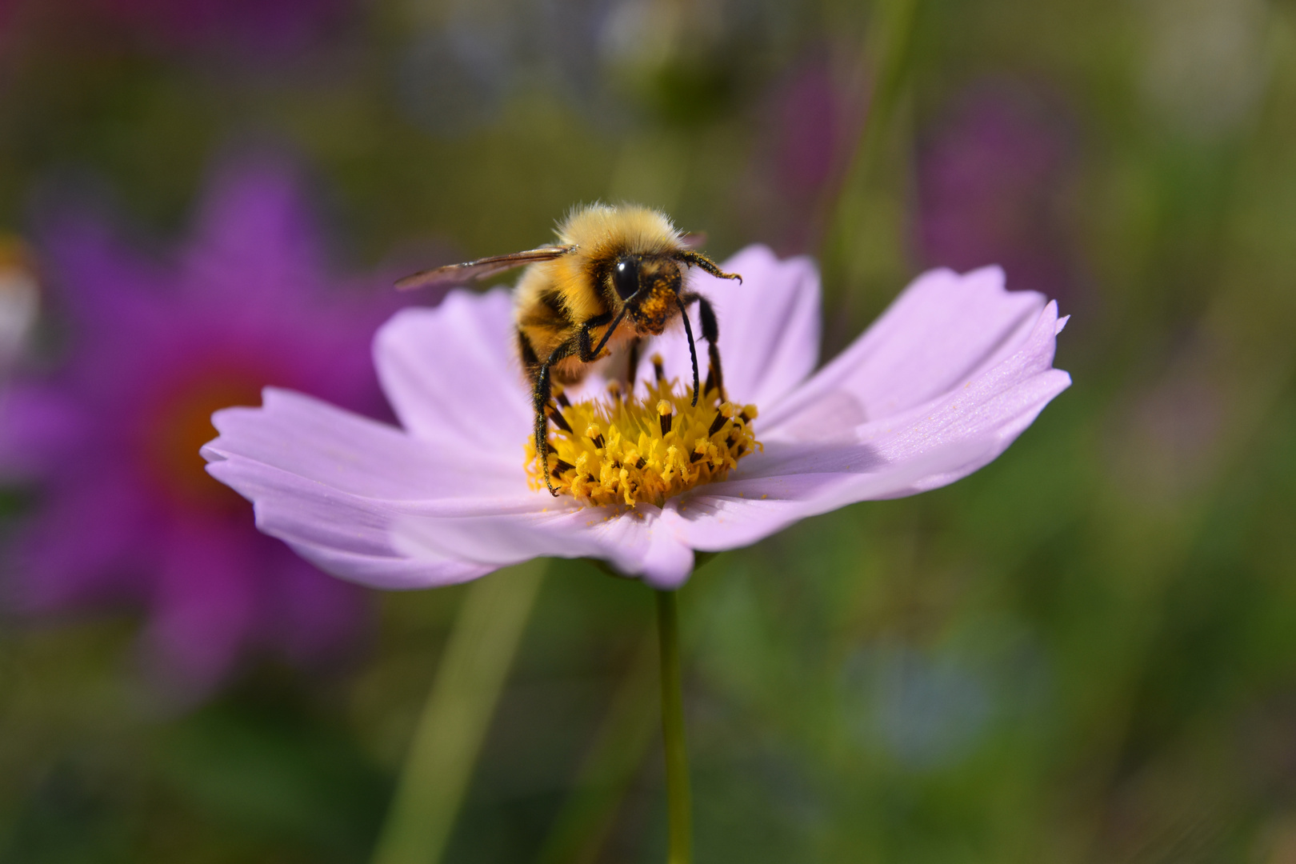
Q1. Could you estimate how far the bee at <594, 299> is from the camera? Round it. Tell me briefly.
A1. Roughly 0.13 m.

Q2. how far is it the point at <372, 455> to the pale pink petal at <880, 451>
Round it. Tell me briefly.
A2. The distance is about 0.04 m.

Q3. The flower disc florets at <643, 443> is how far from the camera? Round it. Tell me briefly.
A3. Estimated at 0.13 m.

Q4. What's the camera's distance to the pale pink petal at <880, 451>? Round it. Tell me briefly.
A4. Somewhere near 0.12 m.

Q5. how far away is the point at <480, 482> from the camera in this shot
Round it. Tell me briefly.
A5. Roughly 0.14 m from the viewpoint.

